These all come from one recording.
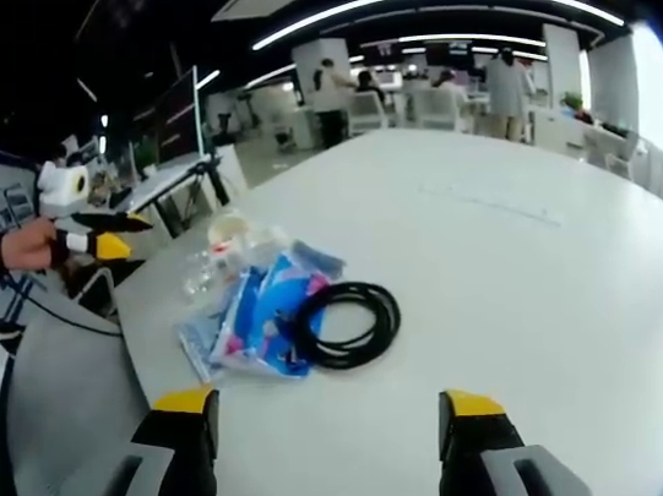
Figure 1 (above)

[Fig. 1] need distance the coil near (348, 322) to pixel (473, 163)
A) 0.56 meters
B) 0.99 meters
A)
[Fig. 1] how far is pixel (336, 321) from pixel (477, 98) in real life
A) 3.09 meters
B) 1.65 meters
A)
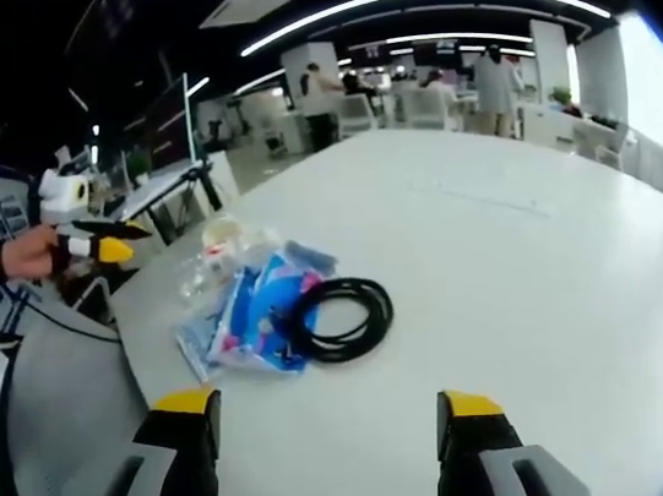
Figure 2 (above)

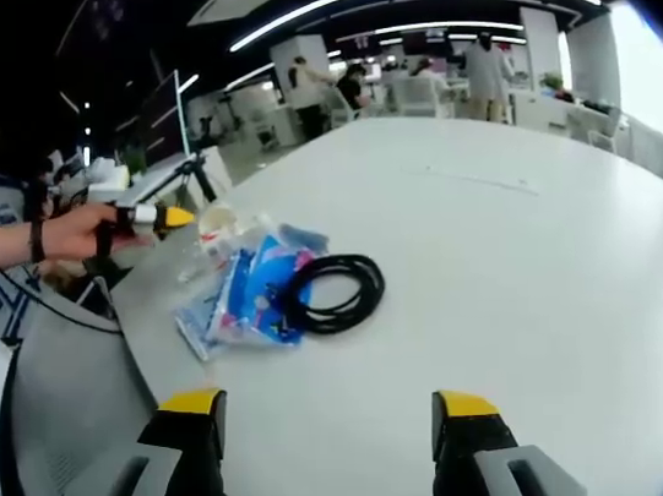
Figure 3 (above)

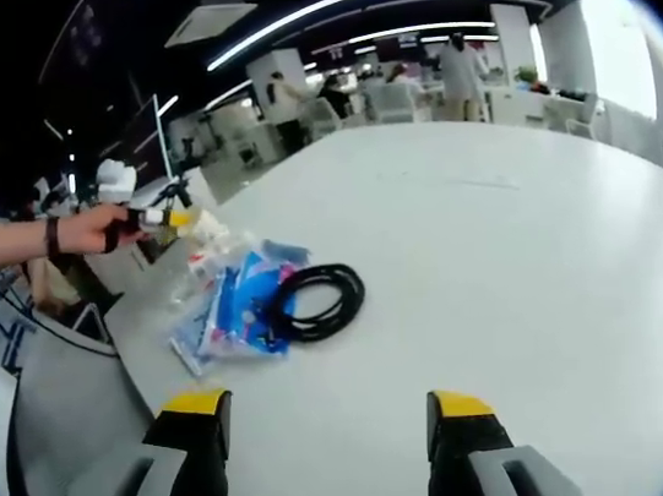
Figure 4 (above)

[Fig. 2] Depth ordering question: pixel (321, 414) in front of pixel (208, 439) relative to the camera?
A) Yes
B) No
B)
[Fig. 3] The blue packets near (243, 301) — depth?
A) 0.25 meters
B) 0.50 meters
A)
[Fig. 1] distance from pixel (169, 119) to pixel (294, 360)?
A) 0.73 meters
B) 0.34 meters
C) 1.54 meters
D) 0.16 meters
A)
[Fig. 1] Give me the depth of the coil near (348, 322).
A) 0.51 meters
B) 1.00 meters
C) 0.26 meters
C)
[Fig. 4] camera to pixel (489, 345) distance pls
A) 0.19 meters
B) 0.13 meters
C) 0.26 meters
A)
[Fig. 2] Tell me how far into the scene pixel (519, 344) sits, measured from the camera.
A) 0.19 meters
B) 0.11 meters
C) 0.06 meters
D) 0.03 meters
A)
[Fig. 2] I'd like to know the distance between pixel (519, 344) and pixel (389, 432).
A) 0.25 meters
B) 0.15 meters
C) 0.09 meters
B)
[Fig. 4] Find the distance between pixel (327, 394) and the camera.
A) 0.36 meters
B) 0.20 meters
B)
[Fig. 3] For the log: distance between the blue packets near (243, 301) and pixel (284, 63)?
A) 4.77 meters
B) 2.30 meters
A)
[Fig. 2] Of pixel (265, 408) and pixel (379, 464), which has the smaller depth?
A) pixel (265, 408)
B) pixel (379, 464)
B)
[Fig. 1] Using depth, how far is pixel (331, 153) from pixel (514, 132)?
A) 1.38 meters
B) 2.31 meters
B)
